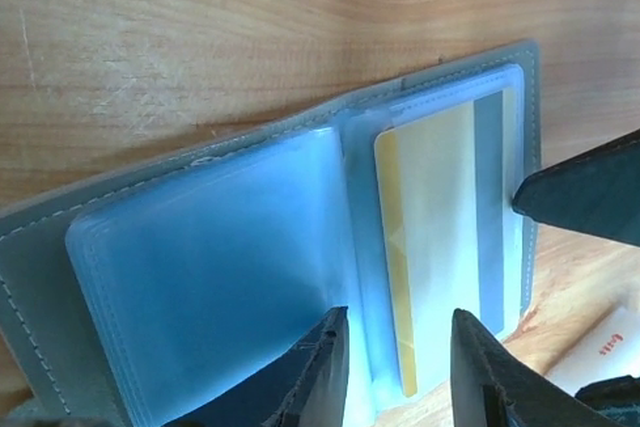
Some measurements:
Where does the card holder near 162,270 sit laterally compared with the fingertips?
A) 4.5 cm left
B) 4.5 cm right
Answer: A) 4.5 cm left
